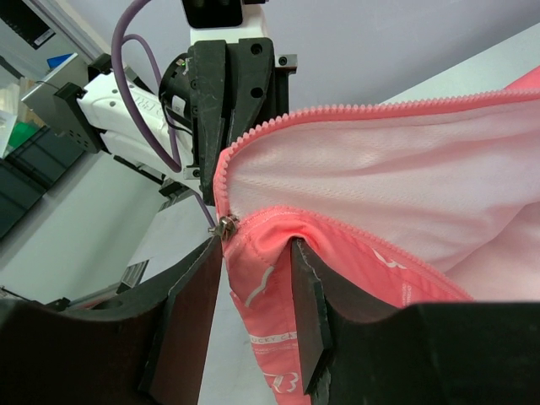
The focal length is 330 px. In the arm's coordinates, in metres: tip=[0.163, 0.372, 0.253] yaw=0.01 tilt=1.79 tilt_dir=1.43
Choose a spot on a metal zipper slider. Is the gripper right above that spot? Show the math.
Metal zipper slider: at (224, 224)
Where the gripper would land: (256, 244)
Gap right in the image: about -0.011 m
Gap up in the image: about 0.010 m
Image right, in the arm's axes = (cos(yaw), sin(yaw)) = (cos(0.01), sin(0.01)) = (1.000, 0.010)
Image up, in the arm's axes = (-sin(yaw), cos(yaw)) = (-0.010, 1.000)
Move = gap right * image right + gap up * image up = -0.011 * (1.000, 0.010) + 0.010 * (-0.010, 1.000) = (-0.011, 0.010) m
Goal = tip + move = (0.163, 0.372) + (-0.011, 0.010) = (0.152, 0.382) m
Length of the move = sqrt((-0.011)^2 + 0.010^2) = 0.015 m
Lined up (within 0.02 m)? 0.015 < 0.02, so yes
